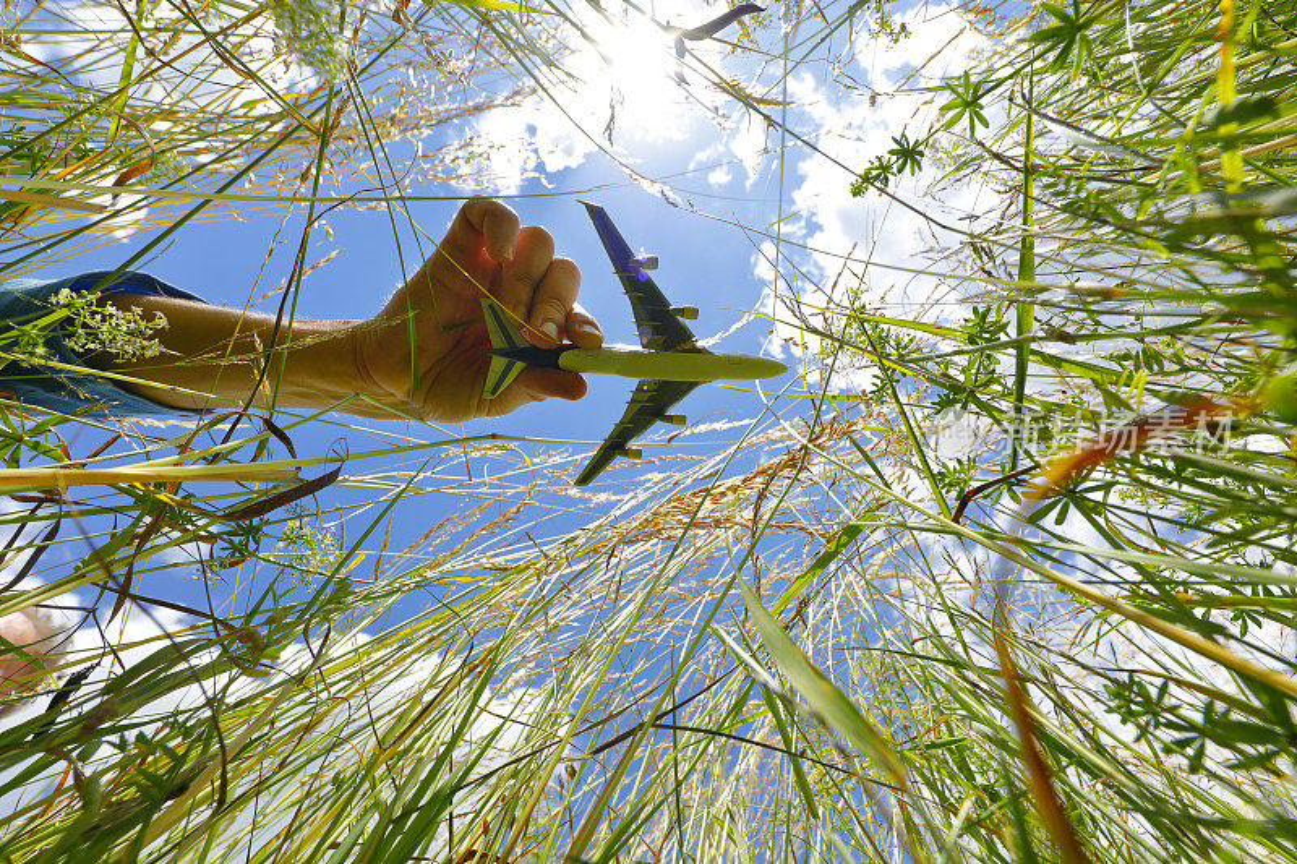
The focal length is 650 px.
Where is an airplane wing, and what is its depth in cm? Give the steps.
Position in the image: (642, 292)
Edge pixels: (584, 201), (676, 349)
Size in pixels = √((676 − 584)² + (349 − 201)²) = 174 px
Actual size ≈ 9.5 cm
Distance from the camera = focal length × actual size ÷ size in pixels = 650 × 9.5 ÷ 174 = 35.5 cm
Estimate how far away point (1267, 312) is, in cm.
12.3
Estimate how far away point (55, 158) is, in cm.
21.3
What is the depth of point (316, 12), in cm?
17.5
